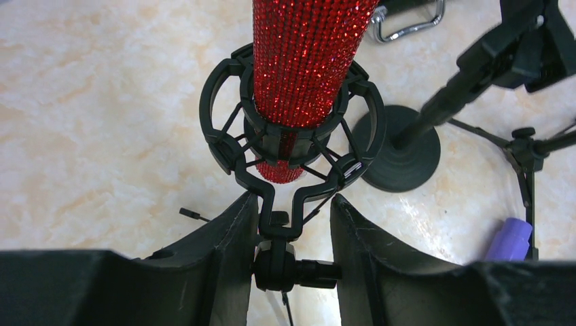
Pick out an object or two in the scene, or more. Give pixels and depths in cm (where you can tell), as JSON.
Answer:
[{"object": "red mic", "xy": [306, 61], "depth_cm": 9.6}, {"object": "tripod stand", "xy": [275, 266], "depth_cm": 11.4}, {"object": "shock mount", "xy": [208, 136]}]

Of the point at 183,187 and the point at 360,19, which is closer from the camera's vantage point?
the point at 360,19

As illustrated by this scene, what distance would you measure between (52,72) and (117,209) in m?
0.22

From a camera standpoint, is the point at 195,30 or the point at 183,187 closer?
the point at 183,187

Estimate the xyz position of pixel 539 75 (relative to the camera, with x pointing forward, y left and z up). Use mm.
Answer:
(149, -127, 45)

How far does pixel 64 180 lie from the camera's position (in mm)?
358

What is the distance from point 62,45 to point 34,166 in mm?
173

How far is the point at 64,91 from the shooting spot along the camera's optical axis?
1.268 ft

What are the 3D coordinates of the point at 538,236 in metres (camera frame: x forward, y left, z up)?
(0.340, -0.288, -0.085)

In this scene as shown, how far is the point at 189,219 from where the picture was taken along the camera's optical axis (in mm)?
347

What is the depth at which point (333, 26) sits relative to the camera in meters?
0.08

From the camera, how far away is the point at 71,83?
389mm

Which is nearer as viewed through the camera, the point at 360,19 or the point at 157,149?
the point at 360,19

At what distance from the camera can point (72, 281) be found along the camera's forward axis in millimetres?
31

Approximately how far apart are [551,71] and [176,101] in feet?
1.21

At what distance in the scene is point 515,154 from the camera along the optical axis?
33.9 cm

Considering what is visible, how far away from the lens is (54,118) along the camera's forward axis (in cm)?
37.8

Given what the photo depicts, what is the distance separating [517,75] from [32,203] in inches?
19.17
